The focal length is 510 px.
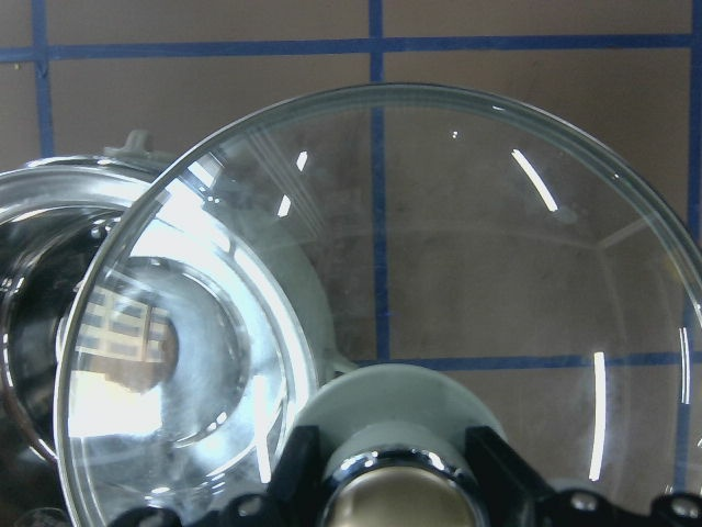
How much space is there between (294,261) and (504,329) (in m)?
0.194

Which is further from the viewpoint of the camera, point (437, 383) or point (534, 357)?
point (534, 357)

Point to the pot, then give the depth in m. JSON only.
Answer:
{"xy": [44, 210], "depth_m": 0.271}

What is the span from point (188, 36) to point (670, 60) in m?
0.352

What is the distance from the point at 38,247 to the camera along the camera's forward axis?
1.049 feet

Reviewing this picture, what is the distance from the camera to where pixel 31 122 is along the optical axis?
0.370 metres

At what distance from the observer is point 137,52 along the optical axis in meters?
0.366

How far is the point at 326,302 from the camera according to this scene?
1.103 ft

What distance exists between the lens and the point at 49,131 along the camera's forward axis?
0.370 metres

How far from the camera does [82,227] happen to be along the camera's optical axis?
0.319 meters

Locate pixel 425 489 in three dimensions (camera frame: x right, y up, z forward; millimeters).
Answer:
(16, -54, 121)

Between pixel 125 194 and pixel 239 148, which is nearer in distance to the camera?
pixel 239 148

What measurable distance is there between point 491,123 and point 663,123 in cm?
23.9

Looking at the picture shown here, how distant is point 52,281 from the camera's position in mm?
341

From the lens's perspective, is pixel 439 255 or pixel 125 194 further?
pixel 439 255

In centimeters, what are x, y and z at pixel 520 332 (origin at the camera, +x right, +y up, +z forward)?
(12.4, -5.5, 38.7)

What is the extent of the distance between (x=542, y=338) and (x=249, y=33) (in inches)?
12.32

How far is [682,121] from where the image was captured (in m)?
0.374

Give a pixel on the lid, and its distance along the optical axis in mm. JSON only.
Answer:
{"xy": [494, 254], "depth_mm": 355}
